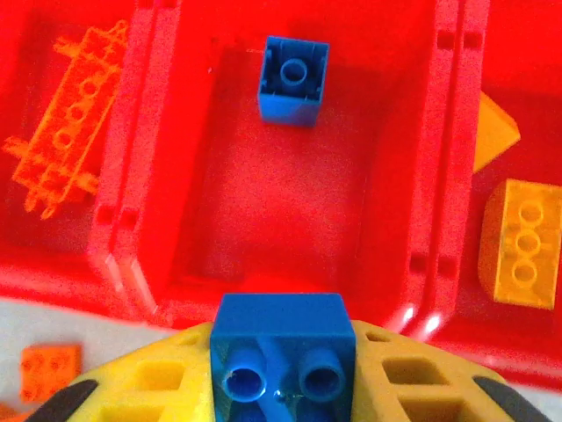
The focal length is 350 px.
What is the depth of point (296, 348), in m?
0.071
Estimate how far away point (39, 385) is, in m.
0.199
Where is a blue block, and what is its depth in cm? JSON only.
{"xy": [284, 347], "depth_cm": 7.1}
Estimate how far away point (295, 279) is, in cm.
20.7
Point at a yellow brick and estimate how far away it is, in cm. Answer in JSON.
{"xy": [520, 241], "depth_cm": 18.5}
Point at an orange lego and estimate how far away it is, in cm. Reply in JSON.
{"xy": [49, 169], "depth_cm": 19.0}
